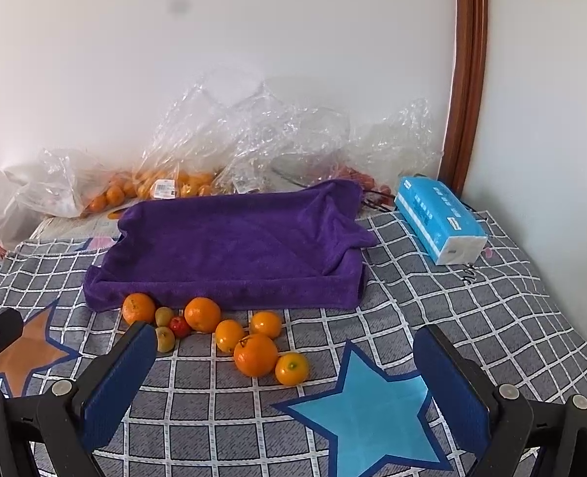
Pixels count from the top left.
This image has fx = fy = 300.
Of the small red fruit located at (180, 326) and the purple towel located at (231, 243), the lower depth value goes to the small red fruit.
The straight-line distance between the purple towel located at (231, 243) and the small red fruit located at (180, 326) is 16.6 centimeters.
The image puts the blue tissue pack located at (439, 218) at a depth of 38.7 centimeters.
